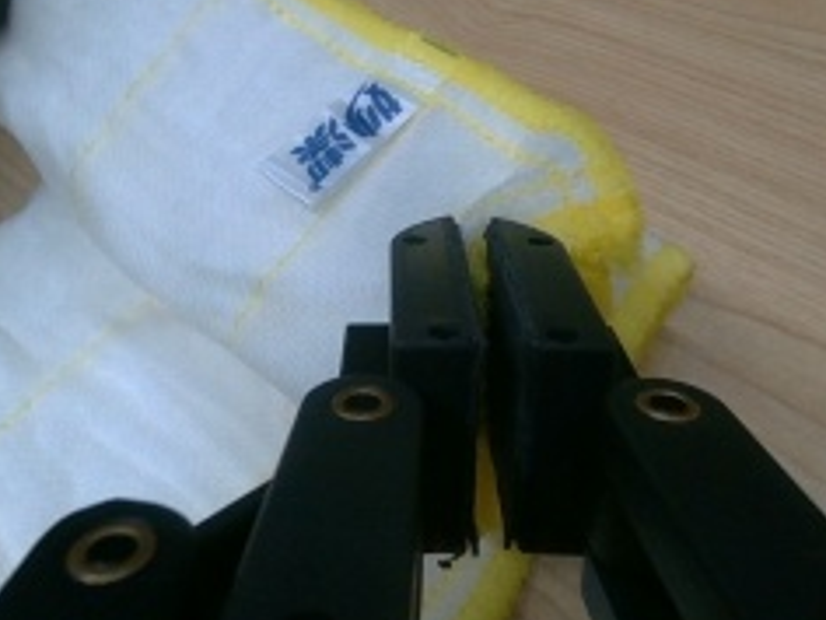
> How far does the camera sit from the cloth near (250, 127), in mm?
Its depth is about 119 millimetres.
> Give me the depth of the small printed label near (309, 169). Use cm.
The depth is 11.1 centimetres.
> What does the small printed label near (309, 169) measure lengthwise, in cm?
I'd put the small printed label near (309, 169) at 2.1 centimetres.
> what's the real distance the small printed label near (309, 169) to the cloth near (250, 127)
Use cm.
Just about 1.5 centimetres.
